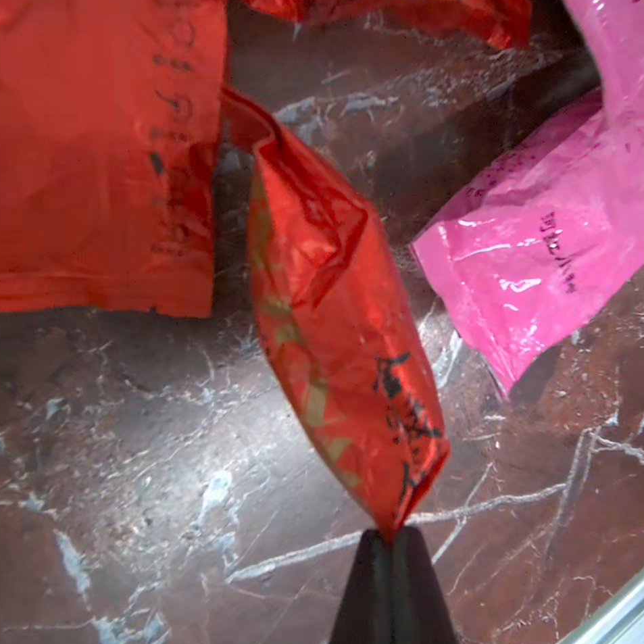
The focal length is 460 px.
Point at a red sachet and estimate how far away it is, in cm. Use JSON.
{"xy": [338, 330], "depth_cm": 8.1}
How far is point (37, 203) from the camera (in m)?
0.103
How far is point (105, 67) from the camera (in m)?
0.100
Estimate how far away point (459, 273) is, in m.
0.127
